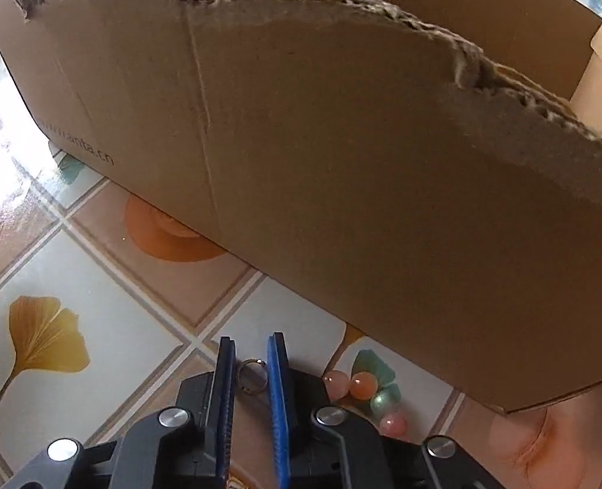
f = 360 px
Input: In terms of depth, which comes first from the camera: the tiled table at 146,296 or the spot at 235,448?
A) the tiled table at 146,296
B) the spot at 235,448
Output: B)
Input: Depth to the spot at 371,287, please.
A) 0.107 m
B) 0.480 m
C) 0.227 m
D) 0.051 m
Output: A)
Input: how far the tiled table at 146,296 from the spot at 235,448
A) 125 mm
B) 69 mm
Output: B)
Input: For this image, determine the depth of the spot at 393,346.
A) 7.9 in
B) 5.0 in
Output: B)
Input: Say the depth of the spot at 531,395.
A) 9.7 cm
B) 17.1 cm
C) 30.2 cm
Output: A)
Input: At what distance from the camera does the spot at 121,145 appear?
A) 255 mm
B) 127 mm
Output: B)
